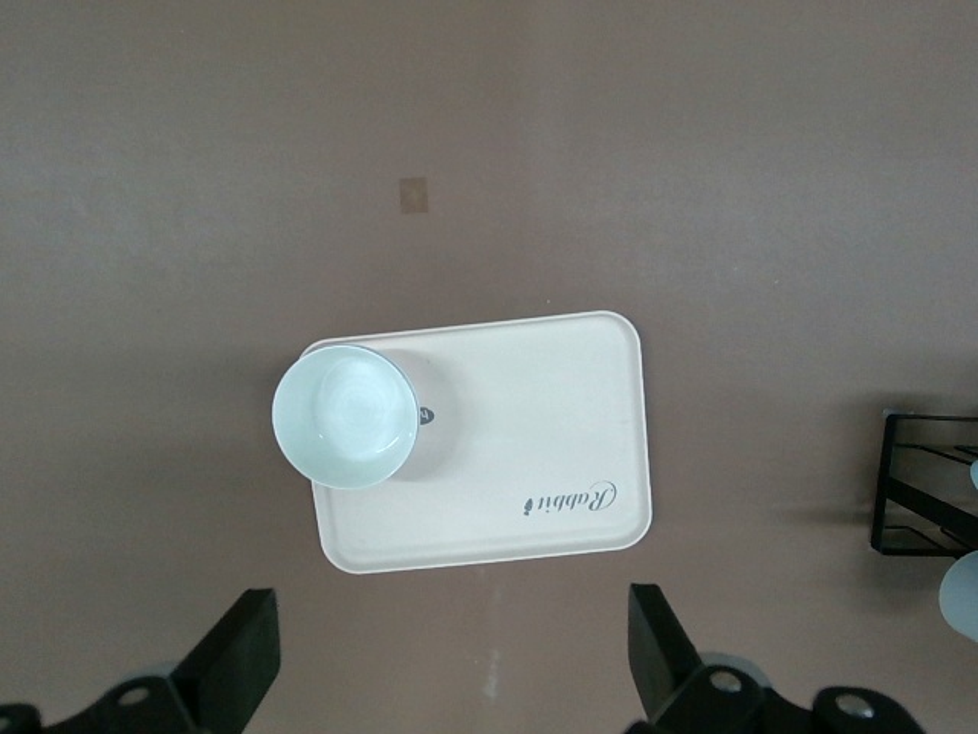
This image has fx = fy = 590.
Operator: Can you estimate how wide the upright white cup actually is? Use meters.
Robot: For the upright white cup, the width is 0.117 metres.
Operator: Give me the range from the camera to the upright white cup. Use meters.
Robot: The upright white cup has a depth from the camera of 0.521 metres.
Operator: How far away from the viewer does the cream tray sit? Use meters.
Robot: The distance from the camera to the cream tray is 0.539 metres.
